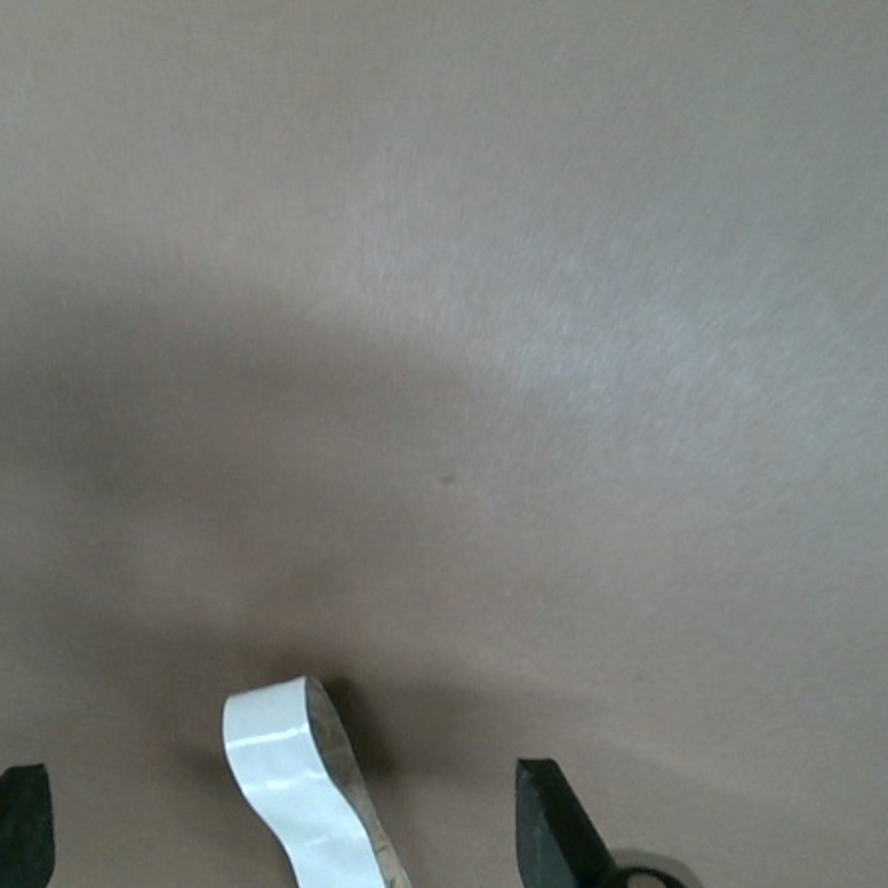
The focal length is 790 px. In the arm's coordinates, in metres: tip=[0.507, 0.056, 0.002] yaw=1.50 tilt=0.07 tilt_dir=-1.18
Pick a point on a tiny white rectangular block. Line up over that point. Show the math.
Tiny white rectangular block: at (318, 821)
Where the gripper would land: (284, 777)
Error right in the image: about 0.007 m
Error up in the image: about -0.004 m
Image right, in the arm's axes = (cos(yaw), sin(yaw)) = (cos(1.50), sin(1.50)) = (0.071, 0.997)
Image up, in the arm's axes = (-sin(yaw), cos(yaw)) = (-0.997, 0.071)
Move = error right * image right + error up * image up = 0.007 * (0.071, 0.997) + (-0.004) * (-0.997, 0.071) = (0.004, 0.007) m
Target = tip + move = (0.507, 0.056) + (0.004, 0.007) = (0.511, 0.063) m
Distance to move = sqrt(0.004^2 + 0.007^2) = 0.008 m
Lined up to begin with (within 0.02 m)? 0.008 < 0.02, so yes
